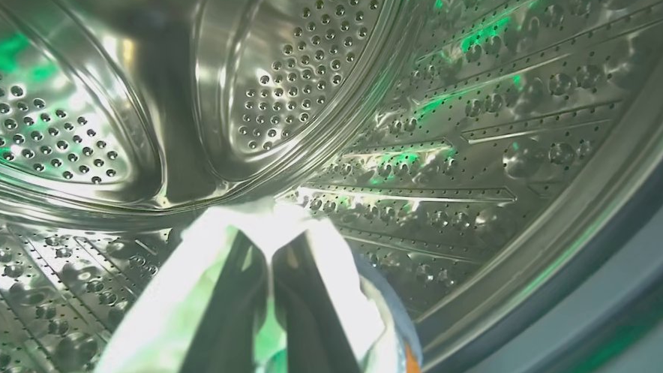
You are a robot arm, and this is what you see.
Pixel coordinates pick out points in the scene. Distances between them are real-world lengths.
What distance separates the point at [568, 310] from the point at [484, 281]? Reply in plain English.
The distance from the point at [568, 310] to the point at [484, 281] is 3.8 centimetres.
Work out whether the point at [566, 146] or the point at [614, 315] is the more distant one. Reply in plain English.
Out of the point at [566, 146] and the point at [614, 315], the one further from the camera is the point at [566, 146].
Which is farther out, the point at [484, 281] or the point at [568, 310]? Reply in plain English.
Of the point at [484, 281] and the point at [568, 310], the more distant from the viewpoint is the point at [484, 281].
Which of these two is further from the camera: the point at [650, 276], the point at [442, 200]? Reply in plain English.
Between the point at [442, 200] and the point at [650, 276], the one that lies farther from the camera is the point at [442, 200].
